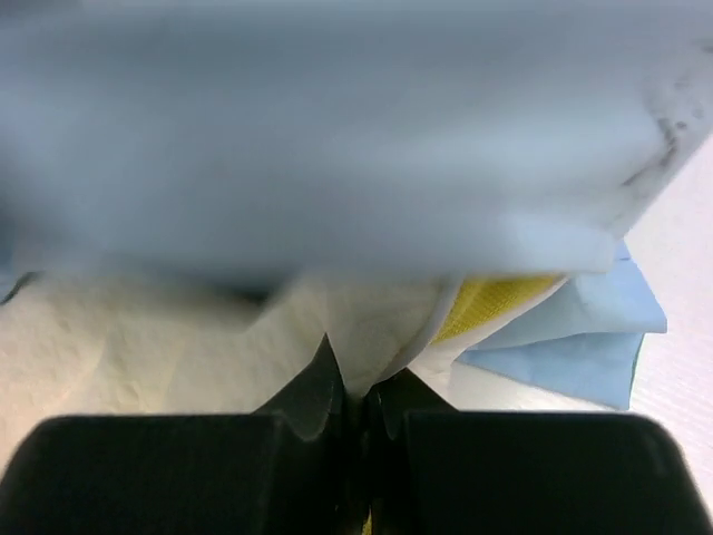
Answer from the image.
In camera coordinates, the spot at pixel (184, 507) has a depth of 0.030 m.
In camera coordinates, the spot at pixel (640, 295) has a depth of 0.256 m.
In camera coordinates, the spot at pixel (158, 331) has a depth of 0.237 m.
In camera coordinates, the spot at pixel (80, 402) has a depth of 0.236 m.
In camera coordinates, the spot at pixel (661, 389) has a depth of 0.242 m.
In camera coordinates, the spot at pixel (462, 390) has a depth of 0.264 m.
